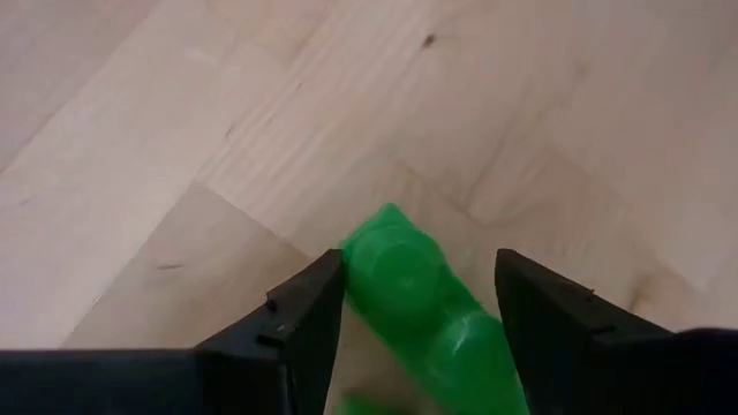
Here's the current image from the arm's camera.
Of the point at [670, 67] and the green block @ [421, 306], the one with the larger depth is the point at [670, 67].
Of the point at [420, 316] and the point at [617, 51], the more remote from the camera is the point at [617, 51].
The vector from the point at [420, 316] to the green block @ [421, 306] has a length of 0.1 in.
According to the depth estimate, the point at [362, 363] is 4.7 in from the camera.
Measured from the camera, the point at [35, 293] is 4.2 in away.
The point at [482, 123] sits 5.2 in from the camera.
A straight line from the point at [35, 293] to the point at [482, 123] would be 5.9 in long.
